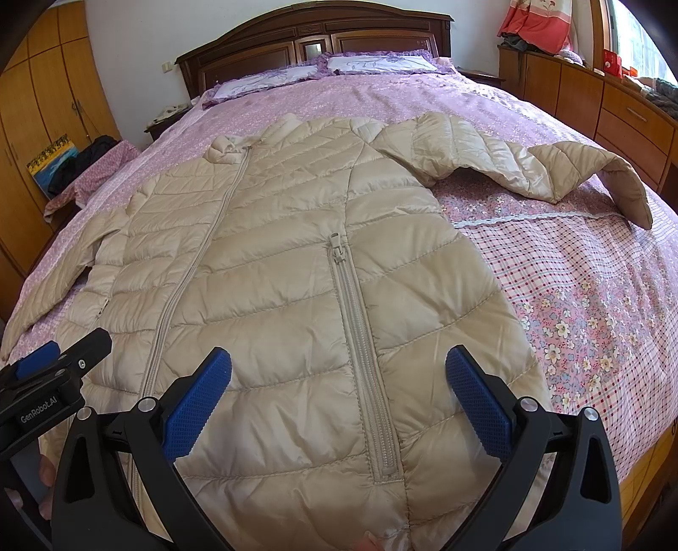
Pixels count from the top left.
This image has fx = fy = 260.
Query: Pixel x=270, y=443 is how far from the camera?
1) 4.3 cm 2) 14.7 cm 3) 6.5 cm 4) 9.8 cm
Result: 4
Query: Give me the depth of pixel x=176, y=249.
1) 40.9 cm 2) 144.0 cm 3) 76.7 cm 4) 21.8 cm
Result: 4
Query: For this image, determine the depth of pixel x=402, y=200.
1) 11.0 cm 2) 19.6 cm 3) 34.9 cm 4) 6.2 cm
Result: 2
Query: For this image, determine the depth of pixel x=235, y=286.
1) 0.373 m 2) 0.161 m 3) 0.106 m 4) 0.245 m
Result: 2
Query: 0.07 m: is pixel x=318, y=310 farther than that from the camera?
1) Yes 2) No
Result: 1
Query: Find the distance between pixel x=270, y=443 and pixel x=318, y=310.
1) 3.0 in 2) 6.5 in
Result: 1
